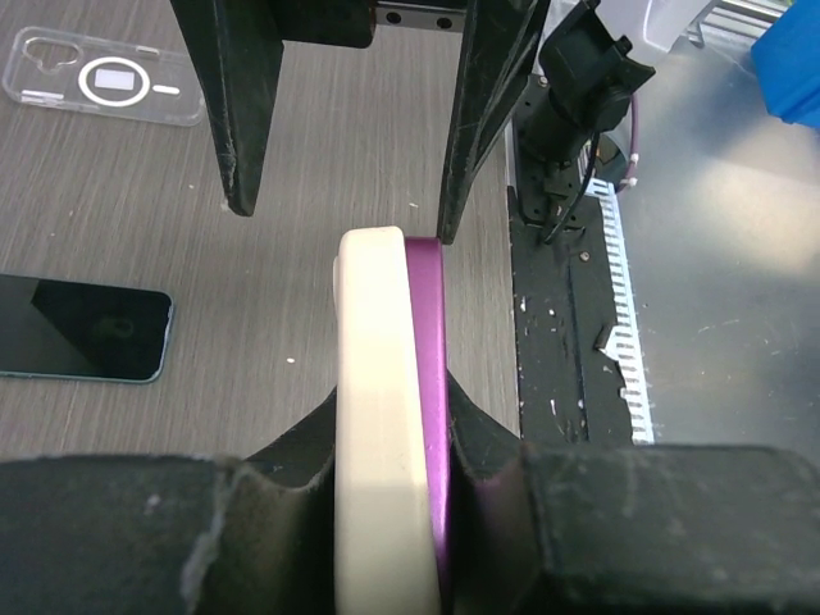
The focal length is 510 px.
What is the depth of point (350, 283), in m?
0.080
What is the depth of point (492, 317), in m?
0.447
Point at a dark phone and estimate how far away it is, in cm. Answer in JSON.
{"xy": [64, 329], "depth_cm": 34.9}
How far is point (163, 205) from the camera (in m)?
0.407
